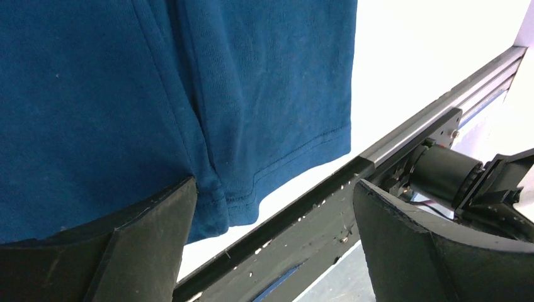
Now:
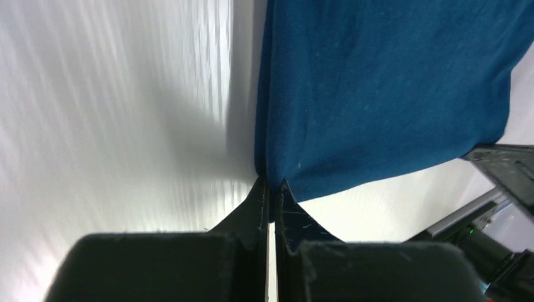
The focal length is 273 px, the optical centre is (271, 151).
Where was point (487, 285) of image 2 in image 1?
[453, 212]
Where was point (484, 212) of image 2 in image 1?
[444, 124]
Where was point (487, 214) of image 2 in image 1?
[450, 126]
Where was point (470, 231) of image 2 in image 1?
[425, 149]
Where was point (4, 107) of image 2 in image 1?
out of view
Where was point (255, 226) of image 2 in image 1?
on the gripper
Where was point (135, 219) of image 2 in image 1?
out of view
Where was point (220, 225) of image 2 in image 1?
on the gripper
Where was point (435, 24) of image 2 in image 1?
out of view
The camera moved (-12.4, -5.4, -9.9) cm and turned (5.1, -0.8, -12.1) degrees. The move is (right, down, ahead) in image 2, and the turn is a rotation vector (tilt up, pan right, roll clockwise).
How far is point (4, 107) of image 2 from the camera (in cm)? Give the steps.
Same point in image 1: out of view, so can't triangulate
Depth by eye ≈ 8.3 cm
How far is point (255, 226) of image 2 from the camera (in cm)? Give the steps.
Same point in image 1: it moves with the camera, so can't triangulate
Depth by eye ≈ 8.4 cm
